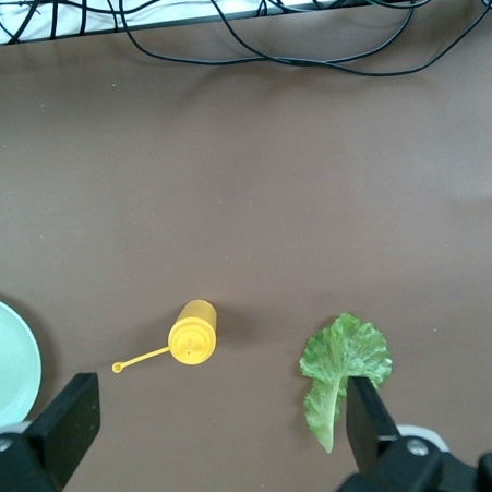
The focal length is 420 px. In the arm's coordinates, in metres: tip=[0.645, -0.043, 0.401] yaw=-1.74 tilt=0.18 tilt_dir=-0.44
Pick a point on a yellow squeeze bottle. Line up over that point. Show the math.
Yellow squeeze bottle: pixel (192, 333)
Where the gripper would land: (230, 293)
Offset right in the image ~ -0.037 m
Offset up in the image ~ -0.025 m
Image right, in the arm's axes = (cos(yaw), sin(yaw)) = (cos(-1.74), sin(-1.74)) = (-0.168, -0.986)
Image up, in the arm's axes = (-sin(yaw), cos(yaw)) = (0.986, -0.168)
Move = offset right * image right + offset up * image up = -0.037 * (-0.168, -0.986) + (-0.025) * (0.986, -0.168) = (-0.018, 0.041) m
Goal = tip + move = (0.645, -0.043) + (-0.018, 0.041) = (0.627, -0.002) m
Length of the move = sqrt((-0.018)**2 + 0.041**2) = 0.045 m
Lined up already (within 0.02 m)? 0.045 >= 0.02, so no
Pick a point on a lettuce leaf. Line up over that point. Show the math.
Lettuce leaf: pixel (350, 347)
Where the gripper would land: (230, 293)
Offset right in the image ~ 0.159 m
Offset up in the image ~ -0.074 m
Image right, in the arm's axes = (cos(yaw), sin(yaw)) = (cos(-1.74), sin(-1.74)) = (-0.168, -0.986)
Image up, in the arm's axes = (-sin(yaw), cos(yaw)) = (0.986, -0.168)
Move = offset right * image right + offset up * image up = 0.159 * (-0.168, -0.986) + (-0.074) * (0.986, -0.168) = (-0.100, -0.144) m
Goal = tip + move = (0.645, -0.043) + (-0.100, -0.144) = (0.545, -0.187) m
Length of the move = sqrt((-0.100)**2 + (-0.144)**2) = 0.175 m
Lined up already (within 0.02 m)? 0.175 >= 0.02, so no
